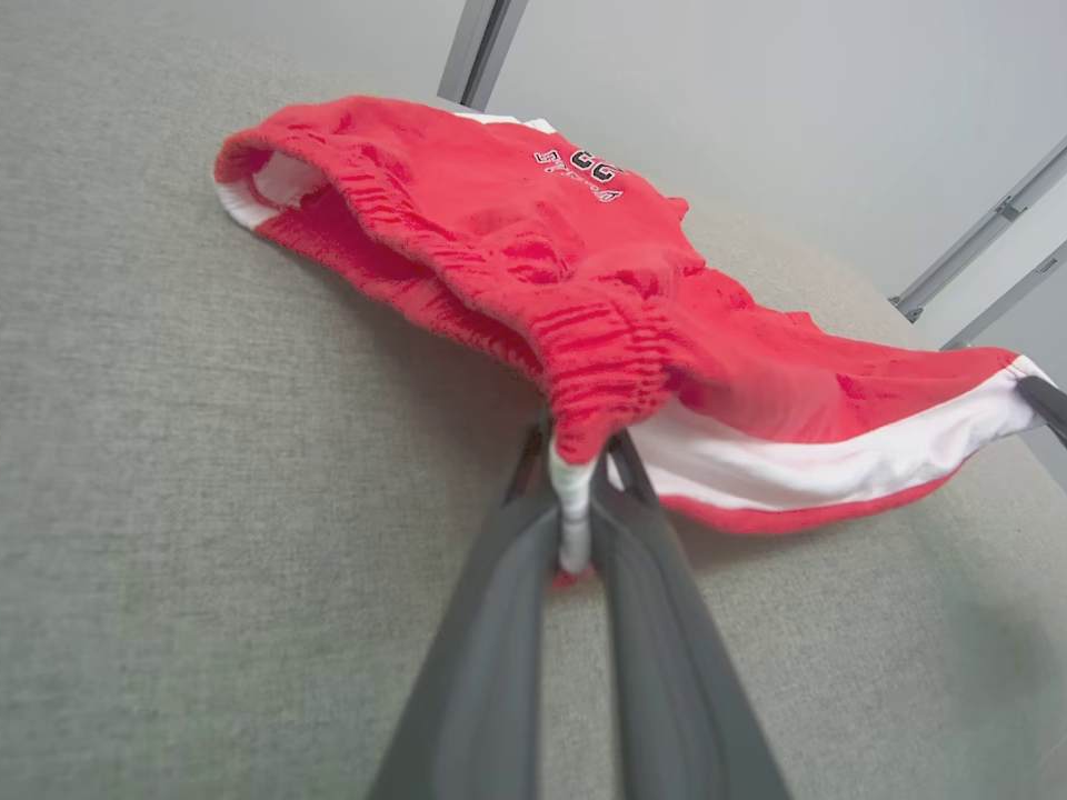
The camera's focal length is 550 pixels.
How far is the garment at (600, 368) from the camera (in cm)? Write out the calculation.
Actual size ≈ 27.3 cm
Edges: (215, 180), (887, 508)
Apparent size = √((887 - 215)² + (508 - 180)²) = 748 px
Distance from the camera = focal length · actual size / apparent size = 550 · 27.3 / 748 = 20.1 cm
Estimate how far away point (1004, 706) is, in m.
0.221
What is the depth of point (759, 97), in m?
0.763
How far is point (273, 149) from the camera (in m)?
0.175
